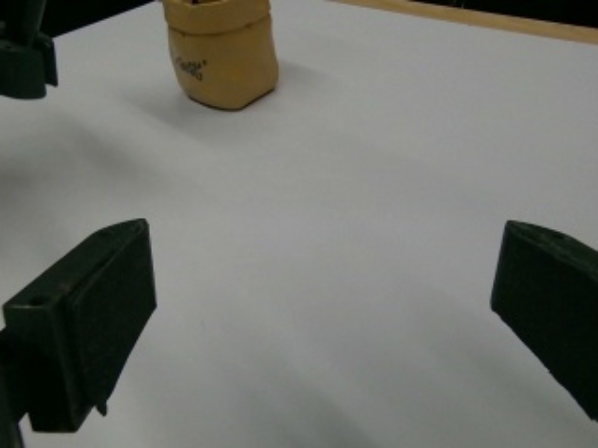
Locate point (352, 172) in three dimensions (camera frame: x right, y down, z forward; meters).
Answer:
(0.031, -0.030, 0.240)

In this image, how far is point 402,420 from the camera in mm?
140

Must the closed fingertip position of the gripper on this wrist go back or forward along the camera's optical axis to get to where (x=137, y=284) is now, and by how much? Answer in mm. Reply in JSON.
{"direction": "back", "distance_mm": 29}

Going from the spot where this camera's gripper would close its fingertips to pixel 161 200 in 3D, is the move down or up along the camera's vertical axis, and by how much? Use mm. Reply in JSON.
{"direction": "up", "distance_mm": 20}

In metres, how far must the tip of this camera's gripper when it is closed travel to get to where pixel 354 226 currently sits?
0.099

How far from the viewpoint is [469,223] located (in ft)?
0.667

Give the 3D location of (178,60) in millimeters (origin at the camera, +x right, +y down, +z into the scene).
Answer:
(-90, -122, 299)

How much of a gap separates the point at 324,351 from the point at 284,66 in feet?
0.894

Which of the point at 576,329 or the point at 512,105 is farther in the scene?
the point at 512,105

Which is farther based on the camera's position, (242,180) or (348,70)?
(348,70)

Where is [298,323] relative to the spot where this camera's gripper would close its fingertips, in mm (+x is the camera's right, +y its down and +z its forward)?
(-6, 36, 58)

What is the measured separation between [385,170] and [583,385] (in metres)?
0.176

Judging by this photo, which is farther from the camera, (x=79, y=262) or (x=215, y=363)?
(x=215, y=363)

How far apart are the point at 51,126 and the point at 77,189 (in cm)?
10.3

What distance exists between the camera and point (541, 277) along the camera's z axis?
8.3cm

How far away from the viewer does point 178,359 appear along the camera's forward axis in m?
0.164

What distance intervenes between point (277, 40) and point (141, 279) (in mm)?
370

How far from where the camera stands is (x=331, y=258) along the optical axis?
0.639 ft

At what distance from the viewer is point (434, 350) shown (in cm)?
15.7

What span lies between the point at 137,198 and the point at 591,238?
238 millimetres

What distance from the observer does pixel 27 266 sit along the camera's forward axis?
209 mm

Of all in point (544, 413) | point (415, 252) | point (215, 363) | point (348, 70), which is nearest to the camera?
point (544, 413)

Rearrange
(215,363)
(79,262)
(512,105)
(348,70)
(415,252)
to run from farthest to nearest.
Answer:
(348,70)
(512,105)
(415,252)
(215,363)
(79,262)

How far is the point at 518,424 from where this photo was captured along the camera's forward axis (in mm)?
136

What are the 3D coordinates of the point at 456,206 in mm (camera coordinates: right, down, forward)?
(82, -9, 213)

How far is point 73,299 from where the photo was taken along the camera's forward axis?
0.063 metres

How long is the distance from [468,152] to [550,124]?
0.202 feet
